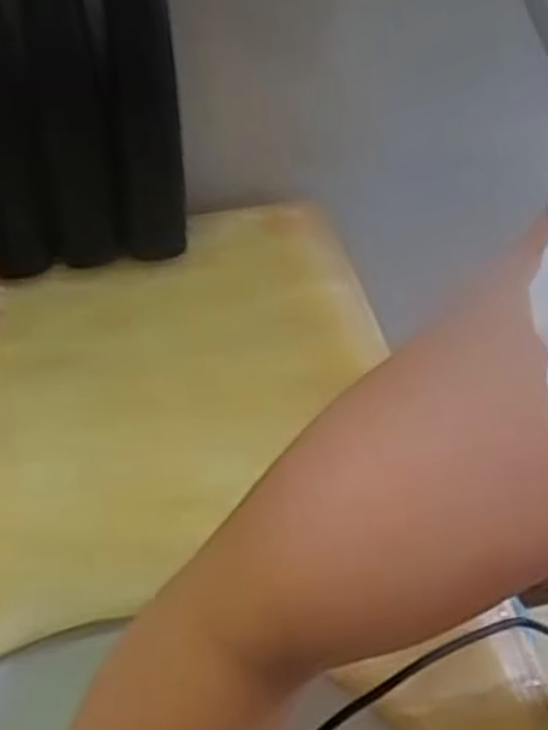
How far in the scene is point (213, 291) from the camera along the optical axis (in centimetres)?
62.9

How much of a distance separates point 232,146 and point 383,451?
40.9 centimetres

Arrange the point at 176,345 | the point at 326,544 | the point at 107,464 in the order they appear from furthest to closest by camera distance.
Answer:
1. the point at 176,345
2. the point at 107,464
3. the point at 326,544

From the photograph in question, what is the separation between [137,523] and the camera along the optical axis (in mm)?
515

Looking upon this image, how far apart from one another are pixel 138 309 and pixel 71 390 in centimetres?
7.9

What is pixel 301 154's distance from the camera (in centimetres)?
67.1

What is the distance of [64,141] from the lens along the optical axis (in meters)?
0.604

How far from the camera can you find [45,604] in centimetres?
48.3

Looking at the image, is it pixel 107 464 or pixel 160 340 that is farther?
pixel 160 340

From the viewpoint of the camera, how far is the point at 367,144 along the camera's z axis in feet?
2.237

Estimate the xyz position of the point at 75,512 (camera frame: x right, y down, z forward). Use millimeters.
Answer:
(-119, 88, 519)

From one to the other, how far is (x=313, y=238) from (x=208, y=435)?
0.206 metres

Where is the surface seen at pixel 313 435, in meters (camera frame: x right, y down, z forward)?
(0.014, 0.026, 0.322)

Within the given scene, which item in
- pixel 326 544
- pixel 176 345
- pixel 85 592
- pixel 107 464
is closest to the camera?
pixel 326 544

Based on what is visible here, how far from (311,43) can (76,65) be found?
0.526ft

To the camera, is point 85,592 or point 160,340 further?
point 160,340

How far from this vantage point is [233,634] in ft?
1.022

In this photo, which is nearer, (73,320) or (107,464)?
(107,464)

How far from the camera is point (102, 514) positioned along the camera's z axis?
519 mm

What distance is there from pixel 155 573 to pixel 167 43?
13.21 inches

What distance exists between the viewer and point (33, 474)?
536 mm

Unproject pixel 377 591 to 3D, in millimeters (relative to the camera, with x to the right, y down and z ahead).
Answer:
(34, 74, 292)

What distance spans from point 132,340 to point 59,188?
141 millimetres
